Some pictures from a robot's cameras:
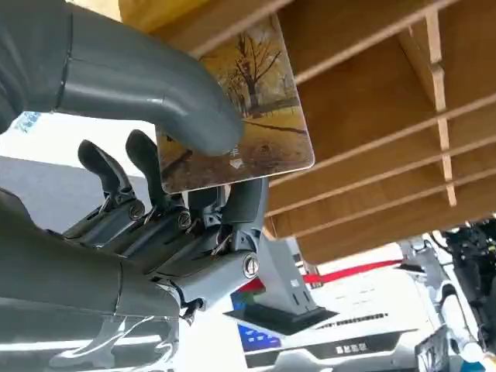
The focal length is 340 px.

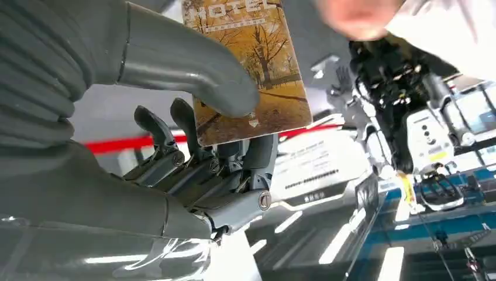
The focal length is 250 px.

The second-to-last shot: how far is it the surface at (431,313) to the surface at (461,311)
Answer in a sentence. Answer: It comes to 18.7 feet.
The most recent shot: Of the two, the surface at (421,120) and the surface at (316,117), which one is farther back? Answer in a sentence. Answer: The surface at (316,117) sits farther back.
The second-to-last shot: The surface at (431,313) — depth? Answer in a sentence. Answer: I'd estimate 21.4 feet.
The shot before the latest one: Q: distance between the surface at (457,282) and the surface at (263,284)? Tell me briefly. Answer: 3.7 feet or so.
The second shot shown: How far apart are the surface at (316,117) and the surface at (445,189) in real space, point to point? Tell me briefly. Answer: About 19.4 feet.
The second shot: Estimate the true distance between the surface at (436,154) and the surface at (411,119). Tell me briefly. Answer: roughly 0.9 feet
